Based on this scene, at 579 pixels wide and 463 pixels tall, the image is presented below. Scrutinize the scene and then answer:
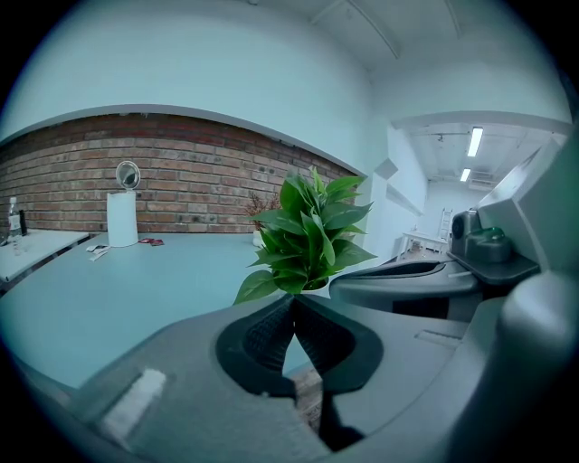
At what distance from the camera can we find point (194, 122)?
21.88 inches

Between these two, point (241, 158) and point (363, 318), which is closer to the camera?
point (363, 318)

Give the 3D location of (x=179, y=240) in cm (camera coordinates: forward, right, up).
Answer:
(53.3, -51.7, -5.5)

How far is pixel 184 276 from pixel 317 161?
1.157 metres

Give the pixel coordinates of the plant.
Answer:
(308,235)

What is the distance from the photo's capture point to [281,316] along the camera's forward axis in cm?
8.5

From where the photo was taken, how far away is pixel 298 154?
96.1cm

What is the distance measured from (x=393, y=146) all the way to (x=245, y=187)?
155.3 cm

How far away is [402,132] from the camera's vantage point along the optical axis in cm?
180.5

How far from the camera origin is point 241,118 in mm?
585

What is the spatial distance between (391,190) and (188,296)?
8.394 feet

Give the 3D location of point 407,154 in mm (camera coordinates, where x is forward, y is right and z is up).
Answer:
(2067, 2377, 1535)

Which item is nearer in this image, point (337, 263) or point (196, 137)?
point (337, 263)

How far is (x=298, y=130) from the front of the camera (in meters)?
0.782

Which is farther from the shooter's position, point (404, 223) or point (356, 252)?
point (404, 223)

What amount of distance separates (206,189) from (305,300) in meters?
0.820

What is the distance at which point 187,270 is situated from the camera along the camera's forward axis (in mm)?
330

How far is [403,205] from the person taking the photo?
8.890ft
